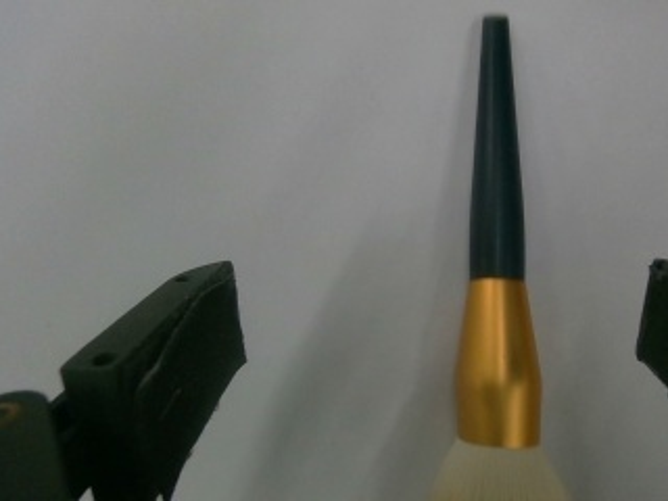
width (the gold ferrule) = 2.2 centimetres.
